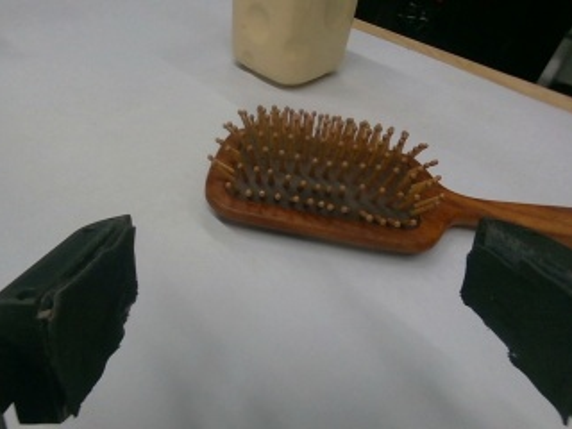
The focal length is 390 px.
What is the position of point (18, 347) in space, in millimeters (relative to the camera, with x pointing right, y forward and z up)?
(-42, 58, -21)

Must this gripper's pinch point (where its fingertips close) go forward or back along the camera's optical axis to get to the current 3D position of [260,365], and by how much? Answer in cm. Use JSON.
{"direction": "forward", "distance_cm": 4.2}

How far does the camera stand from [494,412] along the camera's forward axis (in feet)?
0.511

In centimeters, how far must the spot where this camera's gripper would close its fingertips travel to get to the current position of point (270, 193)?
9.0

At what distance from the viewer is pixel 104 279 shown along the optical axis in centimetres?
7.4

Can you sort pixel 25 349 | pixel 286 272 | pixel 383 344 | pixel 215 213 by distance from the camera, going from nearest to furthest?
pixel 25 349 → pixel 383 344 → pixel 286 272 → pixel 215 213

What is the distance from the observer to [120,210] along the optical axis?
0.671ft

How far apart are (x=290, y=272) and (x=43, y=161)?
0.535 feet

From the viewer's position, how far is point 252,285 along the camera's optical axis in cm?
18.2

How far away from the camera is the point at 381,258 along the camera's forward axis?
0.677 ft

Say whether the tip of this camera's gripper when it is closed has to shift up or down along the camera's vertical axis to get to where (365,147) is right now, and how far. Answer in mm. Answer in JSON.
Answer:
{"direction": "up", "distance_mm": 43}

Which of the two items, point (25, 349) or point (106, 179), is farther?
point (106, 179)

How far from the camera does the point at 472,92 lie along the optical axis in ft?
1.232

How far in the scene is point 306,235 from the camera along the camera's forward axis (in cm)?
20.4

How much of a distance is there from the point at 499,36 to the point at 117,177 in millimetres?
1729

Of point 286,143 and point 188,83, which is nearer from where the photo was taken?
point 286,143

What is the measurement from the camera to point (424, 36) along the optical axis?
1.777 m

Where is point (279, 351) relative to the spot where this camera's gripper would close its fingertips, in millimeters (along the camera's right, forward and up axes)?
(-4, 48, -50)

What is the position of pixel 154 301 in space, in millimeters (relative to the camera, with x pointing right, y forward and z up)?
(-58, 168, -38)

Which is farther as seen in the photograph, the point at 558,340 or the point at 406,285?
the point at 406,285

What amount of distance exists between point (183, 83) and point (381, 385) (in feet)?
0.881

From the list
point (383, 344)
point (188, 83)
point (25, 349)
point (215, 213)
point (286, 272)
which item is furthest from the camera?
point (188, 83)

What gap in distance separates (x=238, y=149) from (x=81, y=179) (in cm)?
9.3

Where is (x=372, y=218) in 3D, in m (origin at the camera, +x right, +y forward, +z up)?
(0.043, 0.200, -0.002)

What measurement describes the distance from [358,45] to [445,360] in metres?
0.358

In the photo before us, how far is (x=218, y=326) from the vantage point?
16.5 centimetres

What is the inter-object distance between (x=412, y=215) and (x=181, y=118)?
0.172 meters
